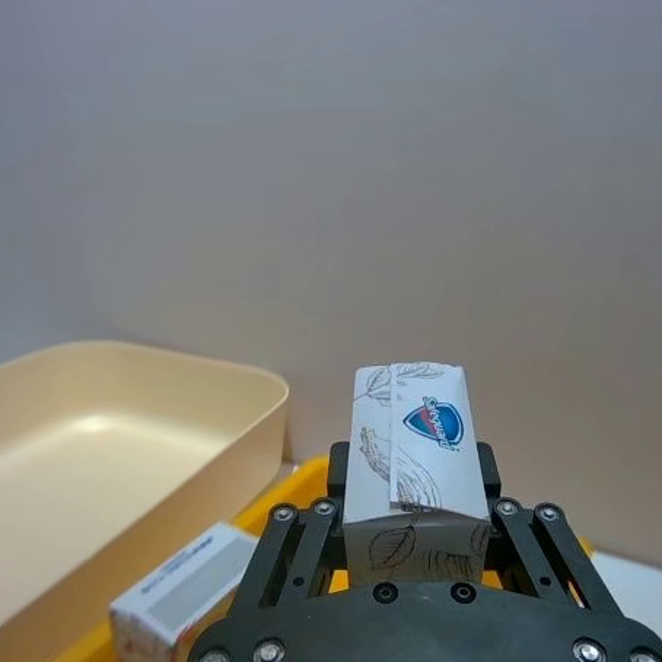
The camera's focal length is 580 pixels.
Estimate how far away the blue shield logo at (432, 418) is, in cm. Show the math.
Physical size ≈ 1.4 cm
Edges: (416, 409), (462, 434)
Apparent size = √((462 - 416)² + (434 - 409)²) = 52 px
Distance = focal length × physical size / apparent size = 580 × 1.4 / 52 = 15.6 cm
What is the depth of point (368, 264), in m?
0.42
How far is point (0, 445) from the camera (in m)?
0.48
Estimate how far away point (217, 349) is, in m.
0.51
